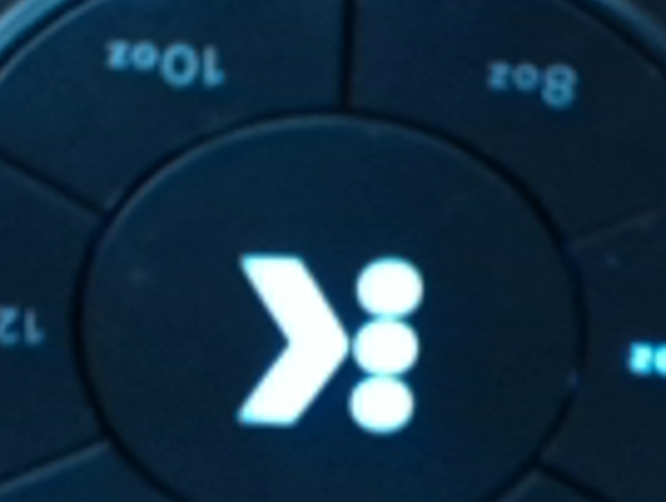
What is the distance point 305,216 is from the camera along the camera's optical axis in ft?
0.374

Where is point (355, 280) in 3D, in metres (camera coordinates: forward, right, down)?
(0.116, 0.002, 0.002)

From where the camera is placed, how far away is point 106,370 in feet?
0.396

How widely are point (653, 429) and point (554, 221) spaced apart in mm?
20

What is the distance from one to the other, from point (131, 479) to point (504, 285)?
3.5 cm

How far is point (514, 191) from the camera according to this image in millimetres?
113

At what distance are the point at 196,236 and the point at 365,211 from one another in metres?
0.013

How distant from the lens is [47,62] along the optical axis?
10.8cm

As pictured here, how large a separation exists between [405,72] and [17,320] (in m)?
0.036

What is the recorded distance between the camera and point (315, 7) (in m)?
0.106

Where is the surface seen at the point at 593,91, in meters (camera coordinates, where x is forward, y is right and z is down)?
(0.109, 0.019, -0.011)

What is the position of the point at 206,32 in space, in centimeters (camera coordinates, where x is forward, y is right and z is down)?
(10.7, -0.9, -1.6)

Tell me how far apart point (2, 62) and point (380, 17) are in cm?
2.8

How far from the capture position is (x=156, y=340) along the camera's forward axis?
0.119 m

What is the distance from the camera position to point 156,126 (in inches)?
4.36

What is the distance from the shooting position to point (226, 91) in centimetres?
10.9

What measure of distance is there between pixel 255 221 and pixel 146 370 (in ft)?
0.053

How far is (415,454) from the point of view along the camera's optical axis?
0.124m
